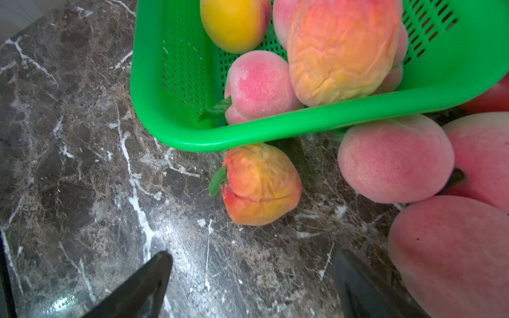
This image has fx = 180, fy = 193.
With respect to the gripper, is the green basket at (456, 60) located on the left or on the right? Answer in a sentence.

In the photo, the green basket at (456, 60) is found to the right of the gripper.

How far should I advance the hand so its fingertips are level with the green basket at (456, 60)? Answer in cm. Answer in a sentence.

The forward offset of the green basket at (456, 60) from the gripper's fingertips along the gripper's pointing direction is 8.0 cm.

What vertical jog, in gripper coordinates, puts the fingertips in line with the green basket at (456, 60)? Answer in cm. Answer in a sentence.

The TCP, moving up or down in gripper coordinates to center on the green basket at (456, 60), needs to go 8.9 cm up.

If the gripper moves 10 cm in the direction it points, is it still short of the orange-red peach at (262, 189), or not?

No.

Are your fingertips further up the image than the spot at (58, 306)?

Yes.

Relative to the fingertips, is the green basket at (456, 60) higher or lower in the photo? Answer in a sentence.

The green basket at (456, 60) is higher in the photo.

